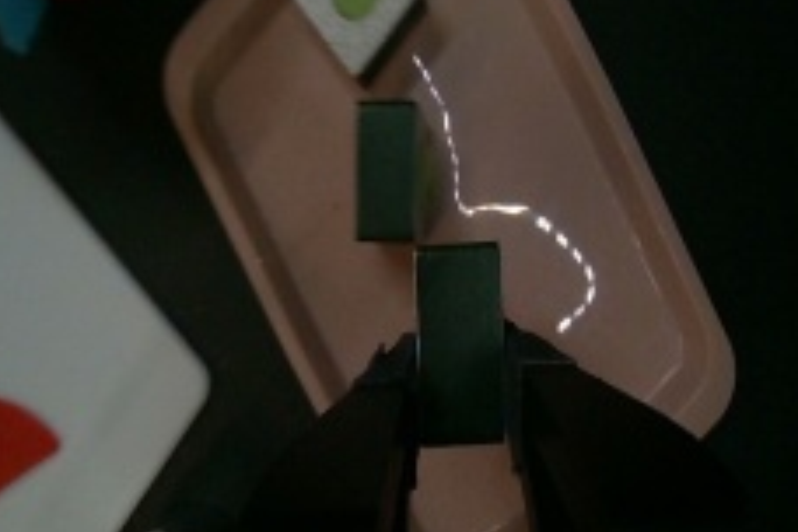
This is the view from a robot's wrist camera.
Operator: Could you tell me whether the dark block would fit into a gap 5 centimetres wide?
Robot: yes
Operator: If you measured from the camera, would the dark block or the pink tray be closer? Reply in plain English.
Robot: The dark block is nearer.
